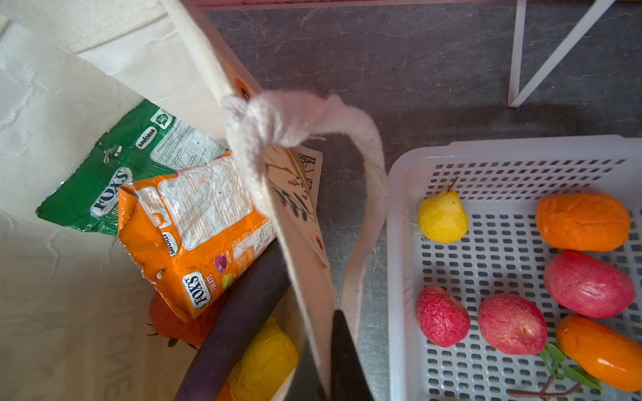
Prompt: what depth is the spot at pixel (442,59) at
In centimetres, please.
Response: roughly 36.7 cm

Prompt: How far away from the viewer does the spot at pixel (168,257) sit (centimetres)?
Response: roughly 18.1 cm

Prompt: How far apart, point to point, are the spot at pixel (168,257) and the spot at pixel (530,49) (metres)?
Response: roughly 0.512 m

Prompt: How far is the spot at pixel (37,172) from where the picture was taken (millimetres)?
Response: roughly 171 mm

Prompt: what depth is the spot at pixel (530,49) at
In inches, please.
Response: roughly 13.4 in

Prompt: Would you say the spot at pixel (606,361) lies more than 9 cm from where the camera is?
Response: yes

